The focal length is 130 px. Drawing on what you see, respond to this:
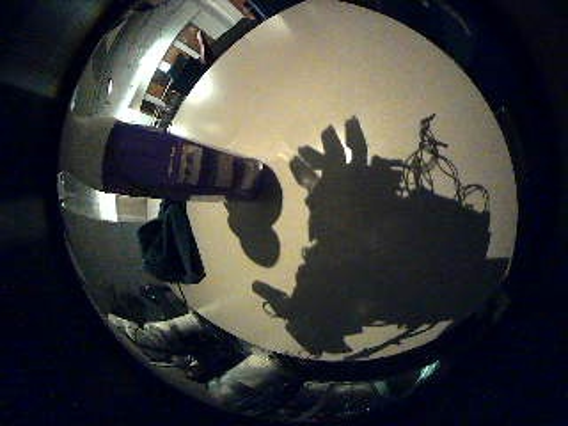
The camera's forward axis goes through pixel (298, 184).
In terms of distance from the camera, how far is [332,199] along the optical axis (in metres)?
0.116

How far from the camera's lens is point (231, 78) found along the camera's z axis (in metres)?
0.246

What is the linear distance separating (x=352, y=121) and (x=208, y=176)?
0.129 metres

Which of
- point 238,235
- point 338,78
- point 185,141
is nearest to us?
point 185,141

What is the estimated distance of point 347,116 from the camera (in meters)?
0.122

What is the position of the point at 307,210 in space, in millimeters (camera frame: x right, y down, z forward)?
(7, 29, 124)

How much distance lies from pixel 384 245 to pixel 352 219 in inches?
1.43

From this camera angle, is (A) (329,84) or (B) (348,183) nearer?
(B) (348,183)

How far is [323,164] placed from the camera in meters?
0.125

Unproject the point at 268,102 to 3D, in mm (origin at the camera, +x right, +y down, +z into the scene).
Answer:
(-46, -110, 170)

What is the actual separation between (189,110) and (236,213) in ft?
1.523

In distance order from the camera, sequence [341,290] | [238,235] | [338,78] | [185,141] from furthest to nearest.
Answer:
1. [238,235]
2. [338,78]
3. [341,290]
4. [185,141]

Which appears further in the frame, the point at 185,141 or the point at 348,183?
the point at 348,183

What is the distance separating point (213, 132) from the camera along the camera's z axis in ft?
0.742

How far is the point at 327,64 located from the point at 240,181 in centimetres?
18.2

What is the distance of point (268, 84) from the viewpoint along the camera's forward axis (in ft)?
0.589

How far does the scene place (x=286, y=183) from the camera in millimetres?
138

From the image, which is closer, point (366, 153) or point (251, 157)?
point (366, 153)

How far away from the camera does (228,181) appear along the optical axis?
86mm

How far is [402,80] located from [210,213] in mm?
326

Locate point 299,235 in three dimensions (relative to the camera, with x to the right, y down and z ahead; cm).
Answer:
(-0.2, 5.4, 12.4)

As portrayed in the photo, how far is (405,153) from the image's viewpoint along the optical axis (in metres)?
0.096

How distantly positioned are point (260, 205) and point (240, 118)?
5.75 inches
